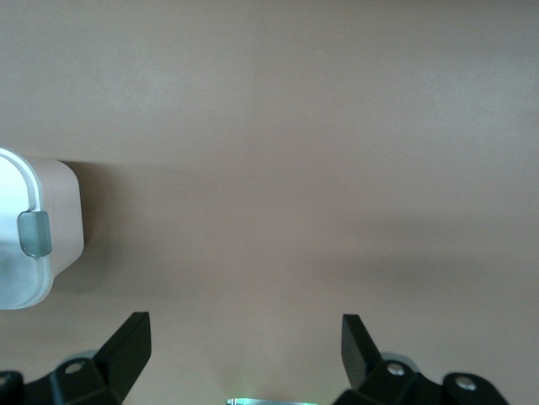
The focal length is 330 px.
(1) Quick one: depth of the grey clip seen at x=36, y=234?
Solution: 44.5 cm
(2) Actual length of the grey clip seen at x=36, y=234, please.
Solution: 6.6 cm
